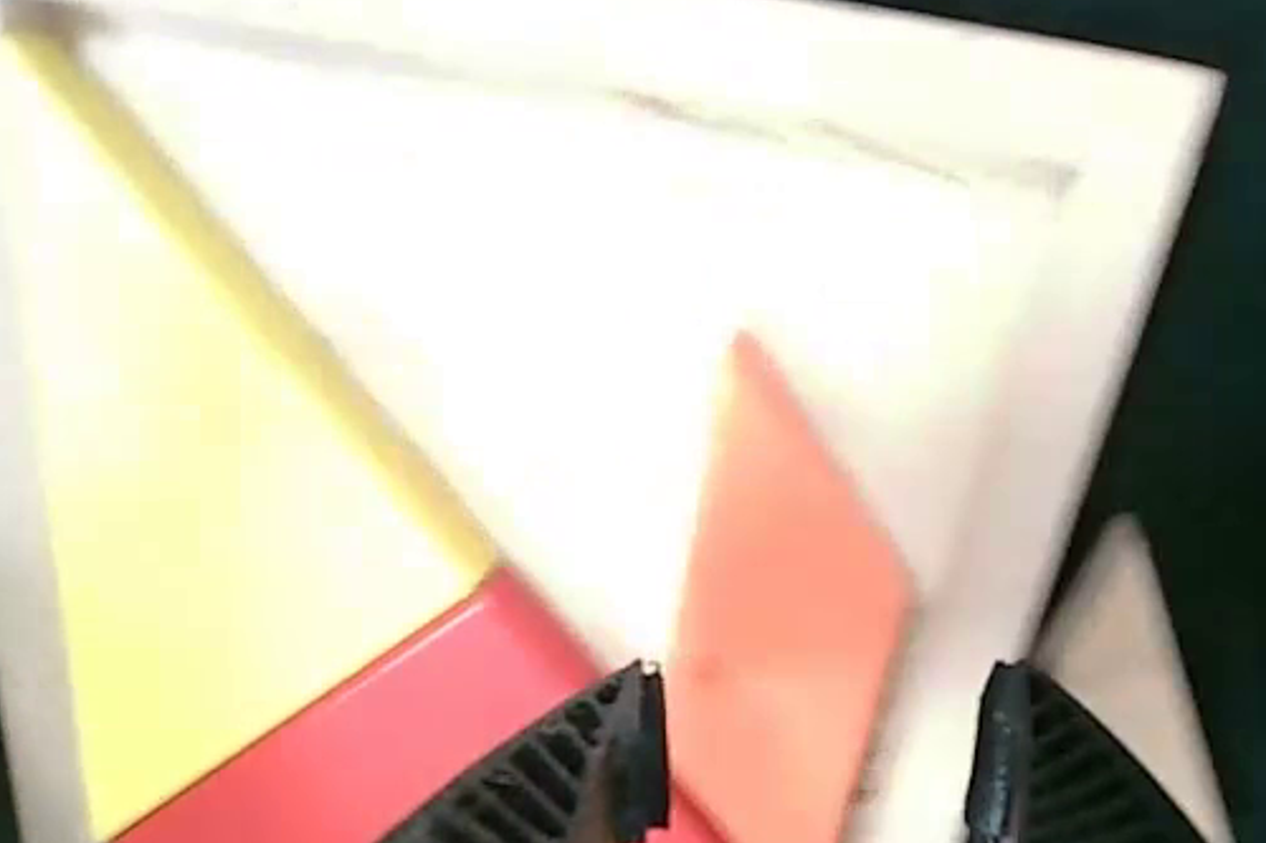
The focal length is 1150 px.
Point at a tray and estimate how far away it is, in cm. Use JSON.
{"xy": [1102, 264], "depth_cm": 11.5}
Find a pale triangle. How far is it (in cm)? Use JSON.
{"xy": [1148, 656], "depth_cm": 13.6}
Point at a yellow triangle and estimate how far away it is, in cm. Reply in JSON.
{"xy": [213, 492], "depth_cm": 13.0}
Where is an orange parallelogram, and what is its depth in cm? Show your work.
Location: (781, 629)
Endpoints: (680, 610), (898, 654)
Apparent size = sqrt((898 - 680)^2 + (654 - 610)^2) = 222 px
Actual size ≈ 2.7 cm
Distance = focal length * actual size / apparent size = 1150 * 2.7 / 222 = 14.0 cm
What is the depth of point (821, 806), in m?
0.147
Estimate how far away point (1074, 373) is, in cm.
12.1
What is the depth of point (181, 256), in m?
0.120
